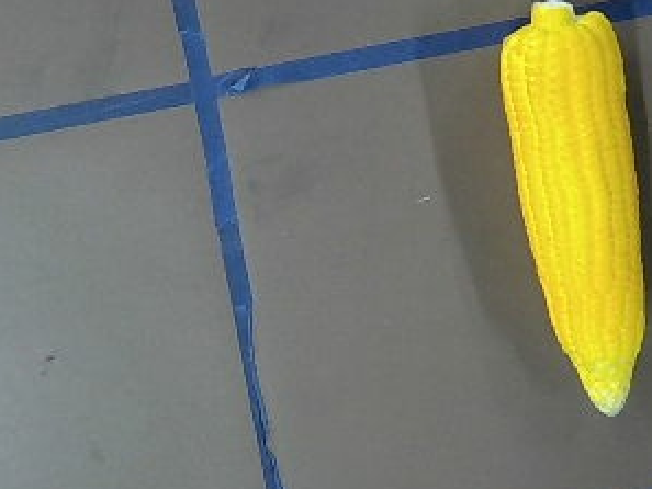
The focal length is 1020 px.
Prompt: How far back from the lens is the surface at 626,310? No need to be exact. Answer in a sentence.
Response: By my estimate, the surface at 626,310 is 46 cm from the camera.

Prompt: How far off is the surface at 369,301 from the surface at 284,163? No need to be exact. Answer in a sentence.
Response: As the crow flies, the surface at 284,163 to the surface at 369,301 is 8 cm.

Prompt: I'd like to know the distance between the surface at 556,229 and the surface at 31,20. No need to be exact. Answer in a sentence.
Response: The estimated distance from the surface at 31,20 to the surface at 556,229 is 25 cm.

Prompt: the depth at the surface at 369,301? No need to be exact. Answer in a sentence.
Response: The surface at 369,301 appears at a camera distance of 49 cm.

